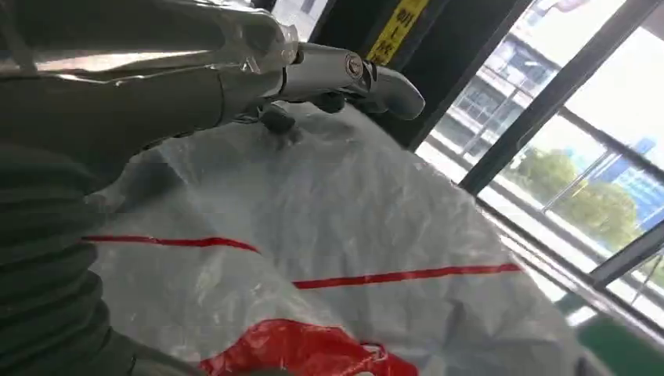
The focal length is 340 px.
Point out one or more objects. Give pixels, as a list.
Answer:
- crinkled bag (352,236)

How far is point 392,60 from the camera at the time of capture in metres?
0.333
